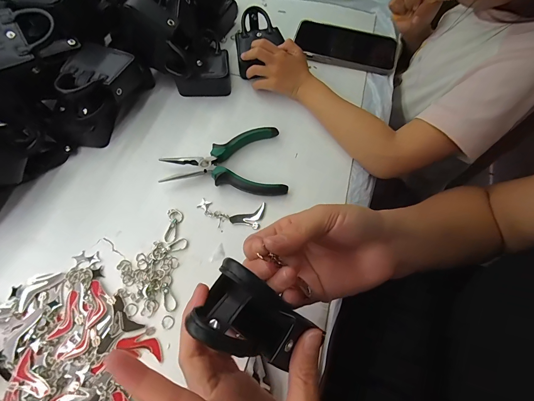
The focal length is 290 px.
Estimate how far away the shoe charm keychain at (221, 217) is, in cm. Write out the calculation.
Edge pixels: (196, 207), (264, 212)
Real size across the line of sight ≈ 8.2 cm
Apparent size = sqrt((264 - 196)^2 + (212 - 207)^2) = 68 px
Depth = focal length * real size / apparent size = 290 * 8.2 / 68 = 35.0 cm
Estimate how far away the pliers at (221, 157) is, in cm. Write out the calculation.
Edge pixels: (159, 158), (288, 190)
Real size across the line of sight ≈ 16.9 cm
Apparent size = sqrt((288 - 159)^2 + (190 - 158)^2) = 133 px
Depth = focal length * real size / apparent size = 290 * 16.9 / 133 = 36.8 cm
